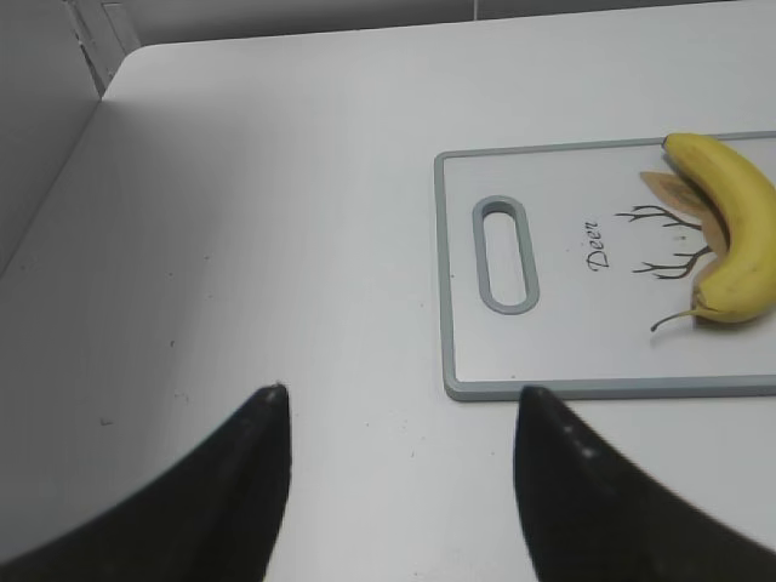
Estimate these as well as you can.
side shift to align with the board seen at <558, 352>: 9.9 centimetres to the right
